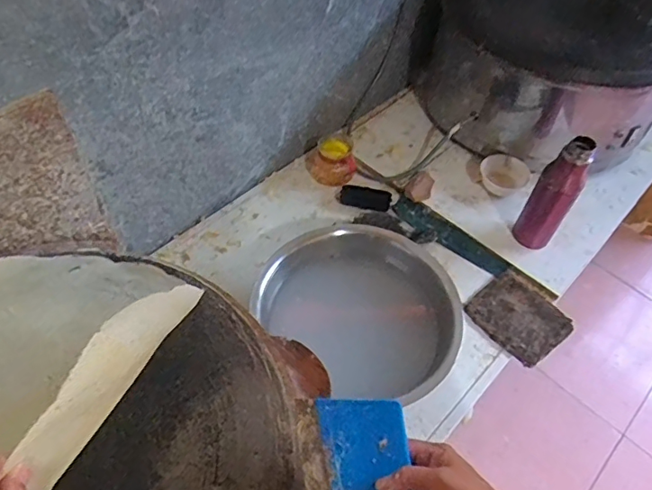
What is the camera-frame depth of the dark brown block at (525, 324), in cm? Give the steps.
Edges: (483, 287), (554, 348)
Real span across the view ≈ 17.9 cm
Span in pixels = √((554 − 483)² + (348 − 287)²) = 94 px
Focal length ≈ 510 px
Distance = focal length × real span / span in pixels = 510 × 17.9 / 94 = 97.1 cm
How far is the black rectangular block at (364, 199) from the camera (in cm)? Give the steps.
Edges: (339, 192), (390, 203)
Real span across the view ≈ 11.8 cm
Span in pixels = √((390 − 339)² + (203 − 192)²) = 52 px
Distance = focal length × real span / span in pixels = 510 × 11.8 / 52 = 115.7 cm
